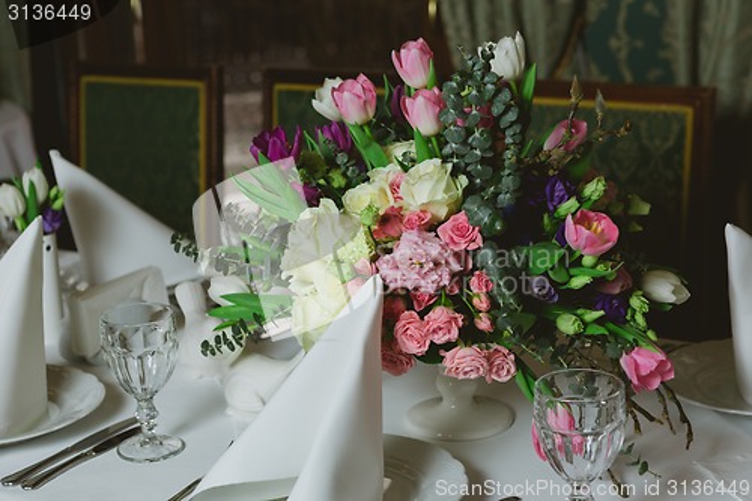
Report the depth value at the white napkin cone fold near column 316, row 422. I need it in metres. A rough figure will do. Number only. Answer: 1.5
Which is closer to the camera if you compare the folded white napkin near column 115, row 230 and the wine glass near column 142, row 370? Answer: wine glass
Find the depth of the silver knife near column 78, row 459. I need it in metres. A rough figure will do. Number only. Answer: 1.6
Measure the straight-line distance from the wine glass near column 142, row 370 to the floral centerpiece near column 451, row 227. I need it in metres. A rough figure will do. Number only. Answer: 0.4
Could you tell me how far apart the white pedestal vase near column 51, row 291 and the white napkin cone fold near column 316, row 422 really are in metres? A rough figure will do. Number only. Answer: 0.6
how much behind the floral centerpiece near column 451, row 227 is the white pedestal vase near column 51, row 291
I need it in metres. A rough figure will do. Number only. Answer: 0.4
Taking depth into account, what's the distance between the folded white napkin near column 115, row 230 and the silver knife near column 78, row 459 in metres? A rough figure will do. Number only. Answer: 0.5
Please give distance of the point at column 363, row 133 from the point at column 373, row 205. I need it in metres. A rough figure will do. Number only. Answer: 0.1
